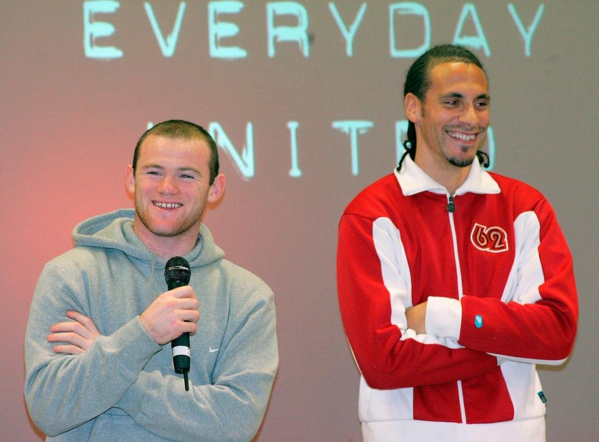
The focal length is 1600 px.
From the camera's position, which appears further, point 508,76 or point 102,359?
point 508,76

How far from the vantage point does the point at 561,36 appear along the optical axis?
7.02m

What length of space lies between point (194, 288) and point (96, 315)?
0.42m

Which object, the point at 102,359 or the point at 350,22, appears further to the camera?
the point at 350,22

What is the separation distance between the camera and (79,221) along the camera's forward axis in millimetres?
6523

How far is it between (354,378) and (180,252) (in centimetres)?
182

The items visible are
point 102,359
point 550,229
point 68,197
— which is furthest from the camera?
point 68,197

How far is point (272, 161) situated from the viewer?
666 cm

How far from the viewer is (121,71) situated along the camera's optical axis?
662cm

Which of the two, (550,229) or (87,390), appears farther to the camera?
(550,229)

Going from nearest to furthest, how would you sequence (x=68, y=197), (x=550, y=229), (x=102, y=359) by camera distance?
(x=102, y=359) → (x=550, y=229) → (x=68, y=197)

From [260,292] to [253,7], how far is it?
2125 millimetres

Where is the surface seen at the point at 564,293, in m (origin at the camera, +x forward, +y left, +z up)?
(4.64, -0.77, -0.21)

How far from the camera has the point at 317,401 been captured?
6496 millimetres

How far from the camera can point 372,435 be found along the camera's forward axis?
15.3ft

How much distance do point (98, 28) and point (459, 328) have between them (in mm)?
2764

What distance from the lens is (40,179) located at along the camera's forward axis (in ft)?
21.4

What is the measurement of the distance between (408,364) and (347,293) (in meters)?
0.42

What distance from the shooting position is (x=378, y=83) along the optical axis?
6.82m

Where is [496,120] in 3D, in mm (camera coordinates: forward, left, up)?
(6910, -848, 433)

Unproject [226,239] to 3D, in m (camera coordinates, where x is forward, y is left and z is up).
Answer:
(6.58, 0.30, -0.08)

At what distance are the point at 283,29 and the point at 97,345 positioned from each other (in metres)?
2.92

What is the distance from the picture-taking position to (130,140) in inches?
260
